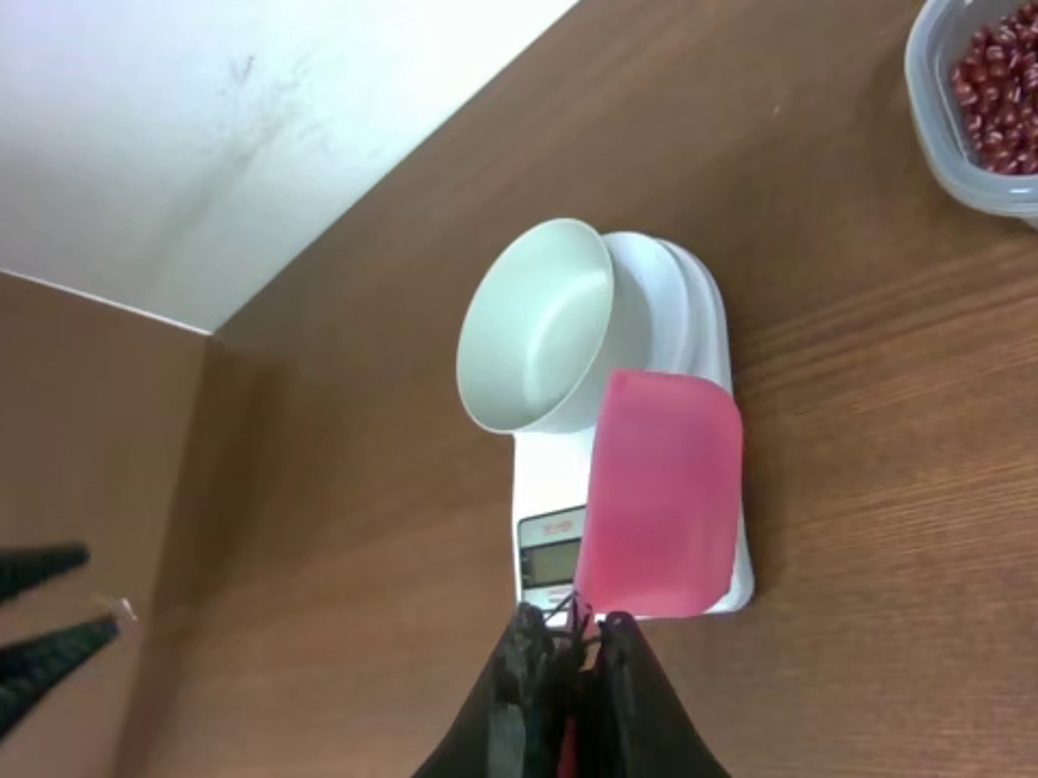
Jaw opening for the pink scoop?
(1) 0.9in
(2) 2.5in
(3) 1.5in
(1) 0.9in
In three-dimensional space, how far apart are the pink scoop at column 658, row 552 and the scale at column 667, row 269?
(1) 2.9in
(2) 5.7in
(3) 11.4in
(4) 22.8in
(3) 11.4in
camera to the pink scoop distance pls
(1) 4.2in
(2) 0.5in
(3) 2.1in
(4) 1.0in
(1) 4.2in
How long is the pink scoop, as best you can tell?
(1) 0.9in
(2) 1.5in
(3) 0.6in
(4) 0.3in
(2) 1.5in
Tell me how far into the scene the scale sits, measured from the camera.
(1) 6.9in
(2) 1.4in
(3) 3.1in
(4) 15.0in
(4) 15.0in
